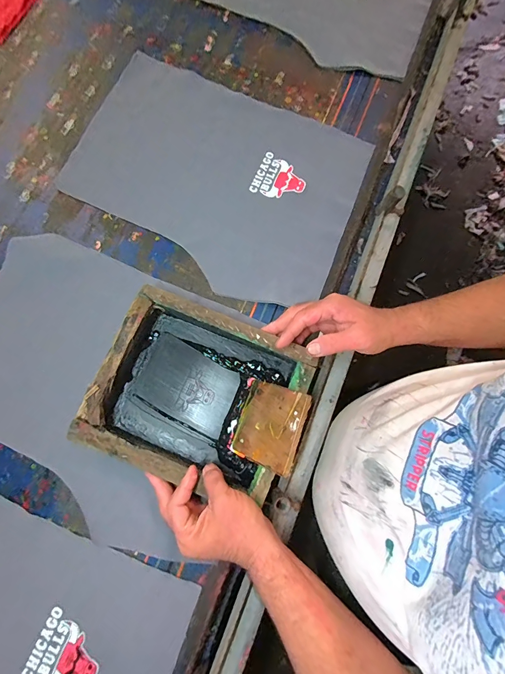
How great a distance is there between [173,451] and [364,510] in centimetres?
25.9

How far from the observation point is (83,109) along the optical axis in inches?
23.01

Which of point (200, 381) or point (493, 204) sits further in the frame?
point (493, 204)

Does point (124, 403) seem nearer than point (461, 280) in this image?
Yes

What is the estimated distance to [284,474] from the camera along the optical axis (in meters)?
0.396

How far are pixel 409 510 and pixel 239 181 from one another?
0.522 meters

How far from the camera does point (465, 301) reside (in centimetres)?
39.5

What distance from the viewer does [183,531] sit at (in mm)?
375

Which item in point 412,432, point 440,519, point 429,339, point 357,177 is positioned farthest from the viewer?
point 357,177

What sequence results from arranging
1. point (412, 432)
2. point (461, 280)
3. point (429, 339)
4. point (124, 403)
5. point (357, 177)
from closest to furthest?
point (412, 432)
point (429, 339)
point (124, 403)
point (357, 177)
point (461, 280)

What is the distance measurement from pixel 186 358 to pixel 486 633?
1.331ft

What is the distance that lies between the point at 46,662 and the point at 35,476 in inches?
8.62

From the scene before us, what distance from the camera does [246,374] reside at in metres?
0.488

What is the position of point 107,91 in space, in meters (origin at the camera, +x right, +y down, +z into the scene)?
(-0.258, -0.436, 0.594)

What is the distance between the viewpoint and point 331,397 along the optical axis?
1.674ft

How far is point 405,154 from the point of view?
59.2 centimetres

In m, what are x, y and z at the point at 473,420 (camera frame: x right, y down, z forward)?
(0.196, 0.074, 0.297)

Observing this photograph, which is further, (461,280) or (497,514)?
(461,280)

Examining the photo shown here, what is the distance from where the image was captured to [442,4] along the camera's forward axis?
659 mm

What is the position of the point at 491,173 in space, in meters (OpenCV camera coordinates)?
(1.131, -0.774, 1.584)

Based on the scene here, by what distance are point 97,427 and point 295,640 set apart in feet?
1.055

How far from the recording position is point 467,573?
0.238 m

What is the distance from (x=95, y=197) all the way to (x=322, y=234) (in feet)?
1.238
